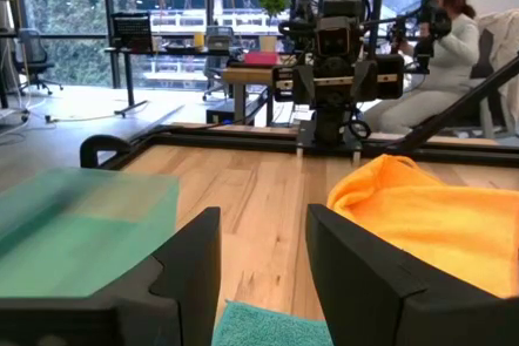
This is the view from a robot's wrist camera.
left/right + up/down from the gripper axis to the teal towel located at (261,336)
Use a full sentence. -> The sideways and vertical offset from the gripper's axis to the teal towel located at (261,336) is 1.8 centimetres right and 19.1 centimetres down.
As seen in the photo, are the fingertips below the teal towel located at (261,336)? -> No.
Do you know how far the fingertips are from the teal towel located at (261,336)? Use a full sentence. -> Distance from the claw tips to the teal towel located at (261,336) is estimated at 24.2 centimetres.
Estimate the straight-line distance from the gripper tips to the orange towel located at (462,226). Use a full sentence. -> Right now, the orange towel located at (462,226) is 43.4 centimetres from the gripper tips.
